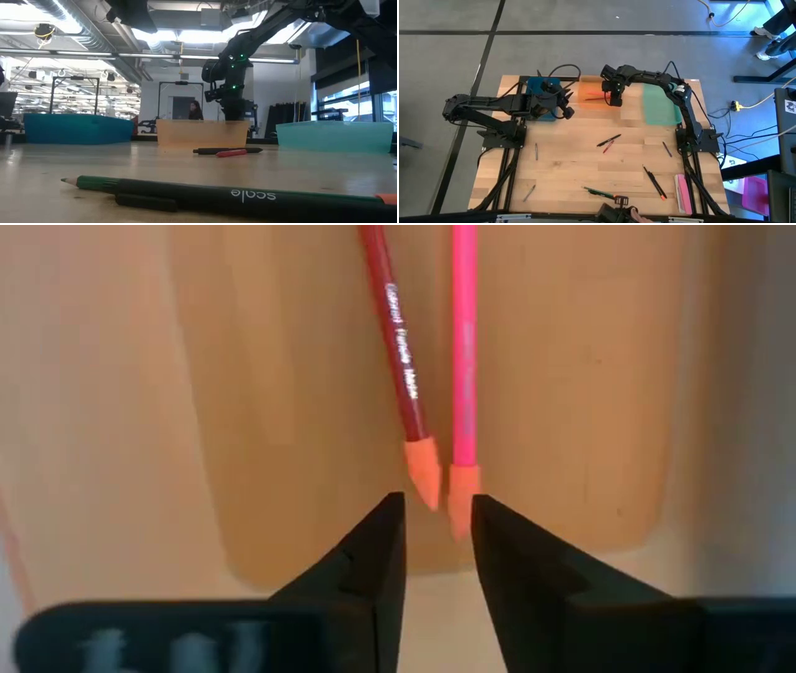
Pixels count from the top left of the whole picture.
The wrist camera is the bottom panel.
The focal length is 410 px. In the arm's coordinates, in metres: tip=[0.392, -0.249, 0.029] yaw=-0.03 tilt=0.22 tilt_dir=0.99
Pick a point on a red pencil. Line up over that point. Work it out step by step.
Red pencil: pixel (397, 338)
Going straight down, the gripper lands at: (418, 485)
Error right in the image ≈ -0.007 m
Error up in the image ≈ 0.049 m
Image right, in the arm's axes = (cos(yaw), sin(yaw)) = (cos(-0.03), sin(-0.03)) = (1.000, -0.030)
Image up, in the arm's axes = (-sin(yaw), cos(yaw)) = (0.030, 1.000)
Move = error right × image right + error up × image up = -0.007 × (1.000, -0.030) + 0.049 × (0.030, 1.000) = (-0.006, 0.049) m
New position = tip + move = (0.392, -0.249) + (-0.006, 0.049) = (0.386, -0.200) m
Length of the move = √((-0.006)² + 0.049²) = 0.049 m
Lined up before moving (within 0.02 m)? 0.049 ≥ 0.02, so no
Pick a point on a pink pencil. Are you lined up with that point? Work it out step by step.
Pink pencil: pixel (463, 350)
Going straight down, the gripper lands at: (418, 485)
Error right in the image ≈ 0.015 m
Error up in the image ≈ 0.045 m
Image right, in the arm's axes = (cos(yaw), sin(yaw)) = (cos(-0.03), sin(-0.03)) = (1.000, -0.030)
Image up, in the arm's axes = (-sin(yaw), cos(yaw)) = (0.030, 1.000)
Move = error right × image right + error up × image up = 0.015 × (1.000, -0.030) + 0.045 × (0.030, 1.000) = (0.016, 0.045) m
New position = tip + move = (0.392, -0.249) + (0.016, 0.045) = (0.408, -0.204) m
Length of the move = √(0.016² + 0.045²) = 0.048 m
Lined up (within 0.02 m)? 0.048 ≥ 0.02, so no
